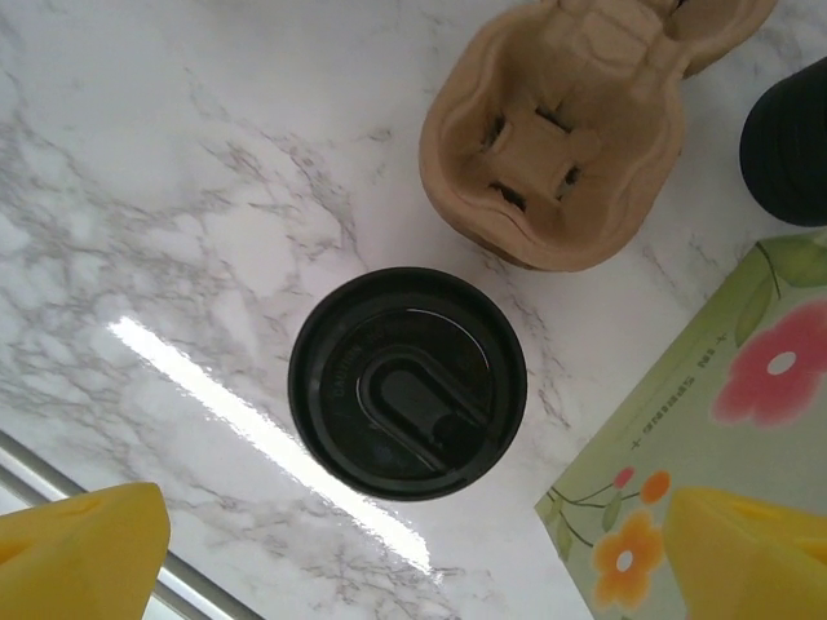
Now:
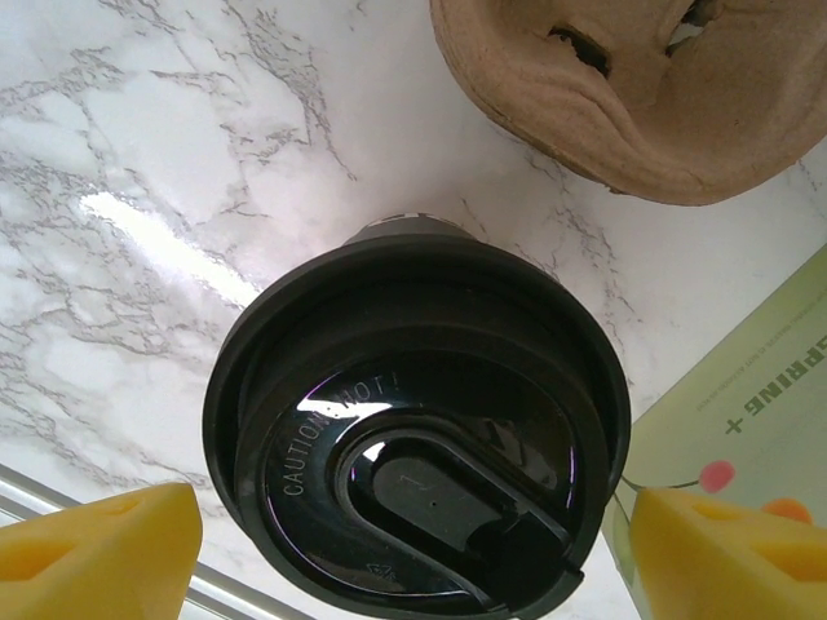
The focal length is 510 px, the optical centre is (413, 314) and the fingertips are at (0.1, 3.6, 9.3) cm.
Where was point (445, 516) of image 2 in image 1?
[420, 409]
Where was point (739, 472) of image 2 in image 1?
[637, 469]
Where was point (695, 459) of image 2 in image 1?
[612, 470]
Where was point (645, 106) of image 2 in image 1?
[546, 225]
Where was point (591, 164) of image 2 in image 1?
[507, 247]
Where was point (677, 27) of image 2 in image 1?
[560, 185]
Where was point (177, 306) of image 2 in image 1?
[239, 356]
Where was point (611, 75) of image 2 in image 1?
[526, 209]
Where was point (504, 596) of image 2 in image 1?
[453, 462]
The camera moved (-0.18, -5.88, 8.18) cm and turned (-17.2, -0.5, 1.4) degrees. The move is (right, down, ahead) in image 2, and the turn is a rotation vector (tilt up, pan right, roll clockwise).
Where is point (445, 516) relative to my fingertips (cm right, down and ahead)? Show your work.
Match in image 1: (420, 409)
Lens distortion: small
Corrected for the turn = (420, 409) rotated by (17.2, 0.5, -1.4) degrees = (425, 254)
Shift in y = 254 - 516 = -262 px
Pixels from centre = 254 - 314 = -60 px
Depth = (focal length * move down - pixels from centre * move ahead) / shift = (510 * (-5.88) - (-60) * 8.18) / (-262) = (-2998.8 - (-490.8)) / (-262) = -2508 / (-262) = 9.6 cm
Right of the camera = (x - centre x) * depth / focal length = (445 - 413) * 9.6 / 510 = 0.6 cm
Down from the camera = (y - centre y) * depth / focal length = (516 - 314) * 9.6 / 510 = 3.8 cm
From the fingertips = (right, down, depth) - fingertips = (0.6, 3.8, 9.6) - (0.1, 3.6, 9.3) = (0.5, 0.2, 0.3) cm
Between the fingers? yes
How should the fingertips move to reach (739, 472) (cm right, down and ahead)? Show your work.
Match in image 1: (637, 469)
Lens distortion: small
Corrected for the turn = (637, 469) rotated by (17.2, 0.5, -1.4) degrees = (635, 306)
Shift in y = 306 - 472 = -166 px
Pixels from centre = 306 - 314 = -8 px
Depth = (focal length * move down - pixels from centre * move ahead) / shift = (510 * (-5.88) - (-8) * 8.18) / (-166) = (-2998.8 - (-65.44)) / (-166) = -2933.36 / (-166) = 17.7 cm
Right of the camera ~ 11.5 cm
Down from the camera ~ 5.5 cm
From the fingertips = (right, down, depth) - fingertips = (11.5, 5.5, 17.7) - (0.1, 3.6, 9.3) = (11.4, 1.9, 8.4) cm
Between the fingers? no
